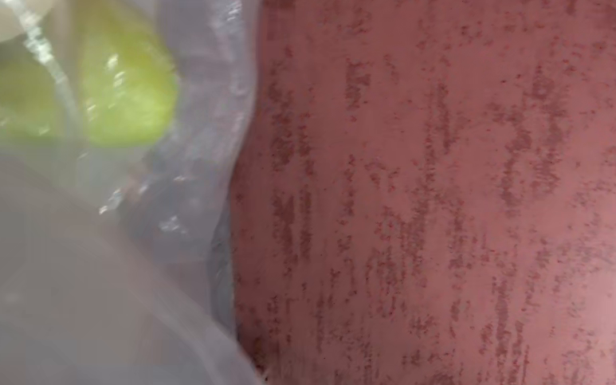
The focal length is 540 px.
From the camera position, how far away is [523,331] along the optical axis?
21.40 inches

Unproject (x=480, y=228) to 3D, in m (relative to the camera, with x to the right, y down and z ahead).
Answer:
(0.180, 0.035, 0.531)

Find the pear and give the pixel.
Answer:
(115,84)

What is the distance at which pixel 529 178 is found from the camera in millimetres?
505

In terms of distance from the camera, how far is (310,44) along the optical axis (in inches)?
21.27

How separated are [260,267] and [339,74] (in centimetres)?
21.8

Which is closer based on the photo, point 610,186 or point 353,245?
point 610,186

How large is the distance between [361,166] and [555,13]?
0.736ft

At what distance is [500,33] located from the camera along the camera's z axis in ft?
1.588

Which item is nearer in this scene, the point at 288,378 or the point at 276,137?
the point at 276,137

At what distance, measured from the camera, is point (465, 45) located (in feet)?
1.626

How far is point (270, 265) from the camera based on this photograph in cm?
61.3

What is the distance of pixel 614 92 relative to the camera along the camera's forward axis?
1.524ft

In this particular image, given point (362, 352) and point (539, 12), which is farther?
point (362, 352)

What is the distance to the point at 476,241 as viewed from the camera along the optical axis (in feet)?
1.758

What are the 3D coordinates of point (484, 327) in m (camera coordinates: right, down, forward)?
(0.195, 0.139, 0.555)

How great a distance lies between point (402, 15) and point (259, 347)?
38.2cm

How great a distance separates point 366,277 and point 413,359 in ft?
0.350
